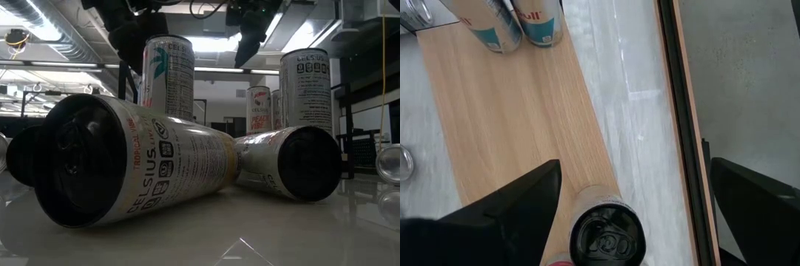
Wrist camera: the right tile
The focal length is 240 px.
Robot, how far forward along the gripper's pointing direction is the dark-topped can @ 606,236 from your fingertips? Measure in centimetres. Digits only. 3.2
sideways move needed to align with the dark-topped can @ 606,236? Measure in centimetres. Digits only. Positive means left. 1.4
